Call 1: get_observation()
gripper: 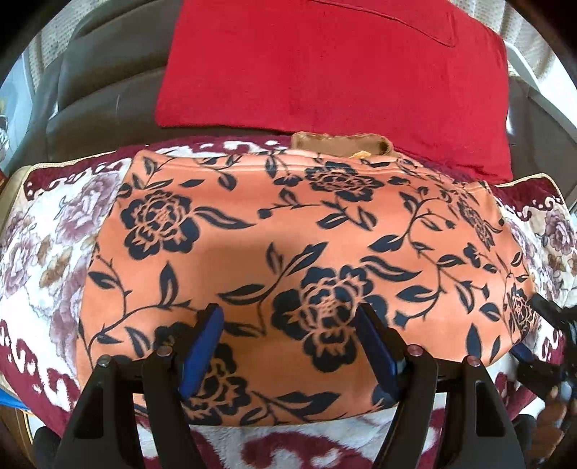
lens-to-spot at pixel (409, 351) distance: 6.8 centimeters
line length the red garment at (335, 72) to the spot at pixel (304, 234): 34.7 centimeters
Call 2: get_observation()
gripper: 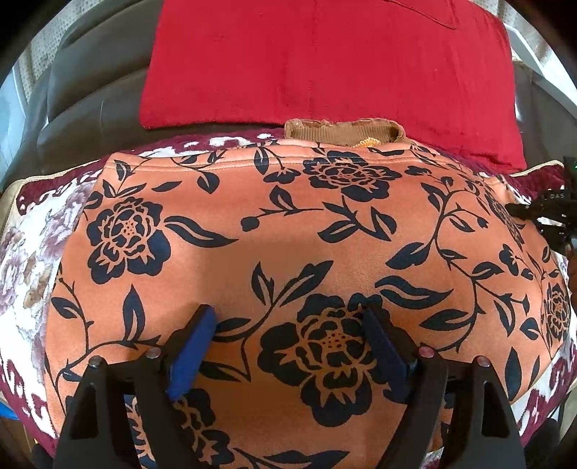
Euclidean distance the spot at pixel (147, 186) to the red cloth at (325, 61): 32.6 centimeters
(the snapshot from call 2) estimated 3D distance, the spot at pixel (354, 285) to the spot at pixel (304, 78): 33.3 centimeters
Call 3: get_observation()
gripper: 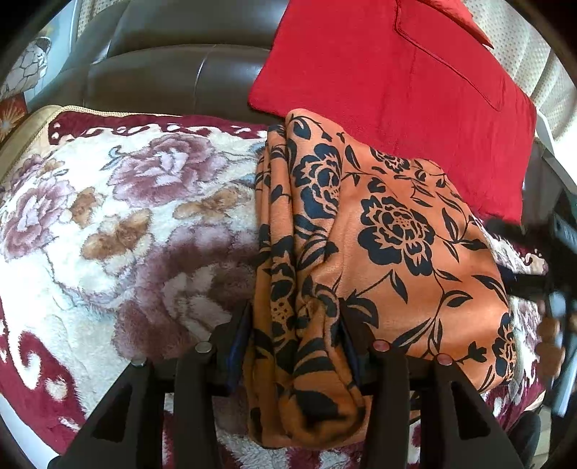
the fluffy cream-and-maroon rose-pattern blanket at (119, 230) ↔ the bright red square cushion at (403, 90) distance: 50.9 centimeters
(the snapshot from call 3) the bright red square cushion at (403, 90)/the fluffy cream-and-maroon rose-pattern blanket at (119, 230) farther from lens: the bright red square cushion
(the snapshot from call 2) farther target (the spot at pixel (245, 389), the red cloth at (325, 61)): the red cloth at (325, 61)
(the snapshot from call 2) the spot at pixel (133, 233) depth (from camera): 12.1 centimeters
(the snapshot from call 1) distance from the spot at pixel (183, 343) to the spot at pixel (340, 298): 9.3 centimeters
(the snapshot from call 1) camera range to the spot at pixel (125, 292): 12.2 centimeters
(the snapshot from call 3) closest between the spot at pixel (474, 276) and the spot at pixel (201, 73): the spot at pixel (474, 276)
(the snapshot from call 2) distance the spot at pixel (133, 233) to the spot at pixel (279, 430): 13.9 centimeters
